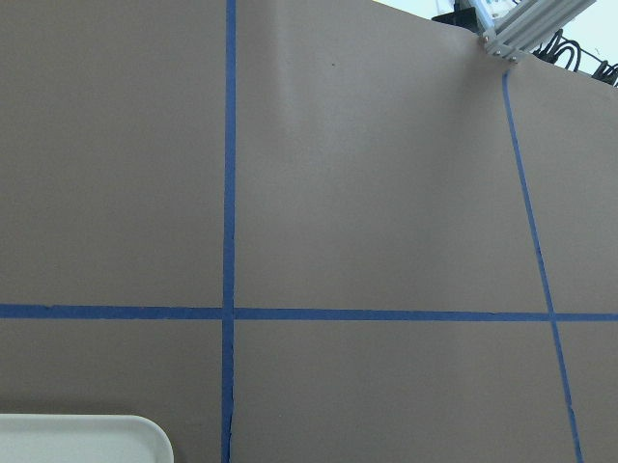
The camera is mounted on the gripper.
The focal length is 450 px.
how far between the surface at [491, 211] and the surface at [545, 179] 128mm.
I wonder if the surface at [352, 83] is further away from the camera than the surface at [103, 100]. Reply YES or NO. YES.
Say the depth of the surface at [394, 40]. 566mm.
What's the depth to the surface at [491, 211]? 551mm.
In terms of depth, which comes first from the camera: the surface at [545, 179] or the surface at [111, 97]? The surface at [111, 97].
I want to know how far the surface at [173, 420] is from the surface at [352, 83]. 391mm.
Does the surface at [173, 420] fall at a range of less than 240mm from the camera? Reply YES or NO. NO.
